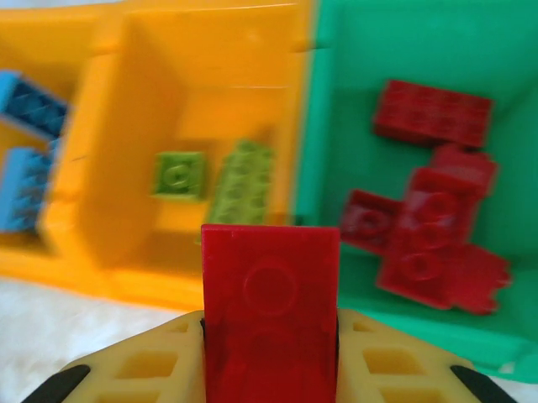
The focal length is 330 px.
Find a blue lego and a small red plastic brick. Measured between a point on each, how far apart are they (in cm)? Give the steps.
Blue lego: at (29, 107), depth ~ 23.3 cm
Small red plastic brick: at (271, 276), depth ~ 7.5 cm
Offset across the image ~ 19.2 cm
Depth offset = 23.3 - 7.5 = 15.8 cm
Total distance = sqrt(offset across the image**2 + depth offset**2) = sqrt(19.2**2 + 15.8**2) = 24.9 cm
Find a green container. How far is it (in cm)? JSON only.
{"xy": [473, 46], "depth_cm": 17.5}
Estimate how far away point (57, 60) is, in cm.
24.8
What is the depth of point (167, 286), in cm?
18.7
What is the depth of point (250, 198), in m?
0.196
